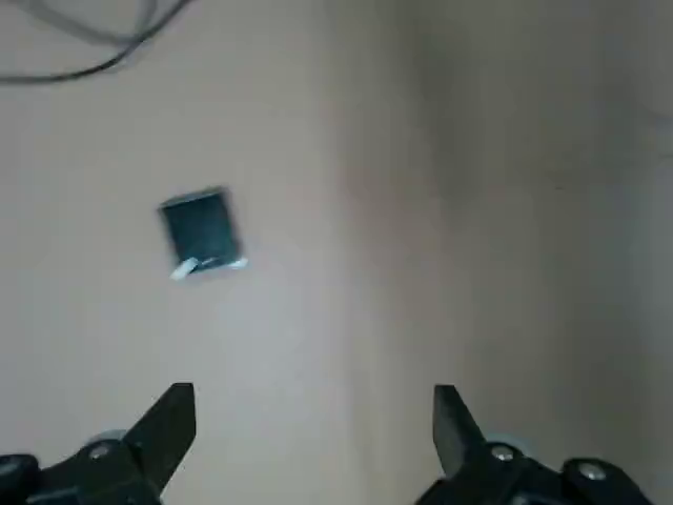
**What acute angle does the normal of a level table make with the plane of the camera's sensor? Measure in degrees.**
83 degrees

